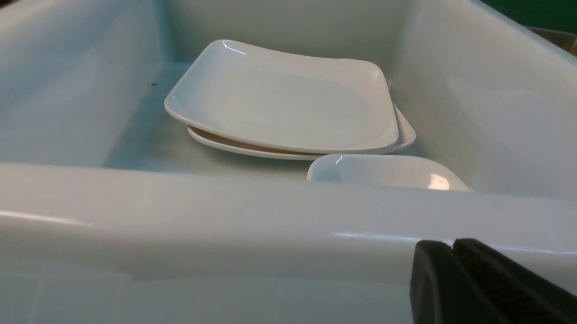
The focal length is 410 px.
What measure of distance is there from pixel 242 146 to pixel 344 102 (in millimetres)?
163

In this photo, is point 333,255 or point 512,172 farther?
point 512,172

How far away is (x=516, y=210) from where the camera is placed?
14.2 centimetres

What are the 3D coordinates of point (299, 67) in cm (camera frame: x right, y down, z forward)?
(1.3, -13.1, 53.2)

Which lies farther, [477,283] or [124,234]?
[124,234]

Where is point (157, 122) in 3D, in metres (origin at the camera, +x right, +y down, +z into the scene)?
(-0.143, -0.048, 0.438)

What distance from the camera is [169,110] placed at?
36.8 centimetres

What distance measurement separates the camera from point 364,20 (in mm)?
558

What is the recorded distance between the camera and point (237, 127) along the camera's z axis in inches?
15.52

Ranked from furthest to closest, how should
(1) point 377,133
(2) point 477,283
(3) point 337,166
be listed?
(1) point 377,133 > (3) point 337,166 > (2) point 477,283

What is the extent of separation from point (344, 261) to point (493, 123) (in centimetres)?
28.3

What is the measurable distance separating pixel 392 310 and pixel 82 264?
0.350 ft

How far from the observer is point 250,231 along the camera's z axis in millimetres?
130

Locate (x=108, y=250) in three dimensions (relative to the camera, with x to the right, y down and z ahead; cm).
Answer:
(-5.8, 2.7, 13.1)

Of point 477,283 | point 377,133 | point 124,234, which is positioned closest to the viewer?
point 477,283

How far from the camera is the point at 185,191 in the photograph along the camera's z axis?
14.1cm

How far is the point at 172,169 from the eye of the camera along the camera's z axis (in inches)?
14.55

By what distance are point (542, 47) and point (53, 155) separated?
0.37 metres

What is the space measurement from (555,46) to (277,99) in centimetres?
26.3

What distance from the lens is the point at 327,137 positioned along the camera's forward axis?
40.7 cm

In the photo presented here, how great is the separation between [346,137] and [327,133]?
2.0cm

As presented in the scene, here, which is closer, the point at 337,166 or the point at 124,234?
the point at 124,234

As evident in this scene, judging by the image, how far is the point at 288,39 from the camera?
56.9cm
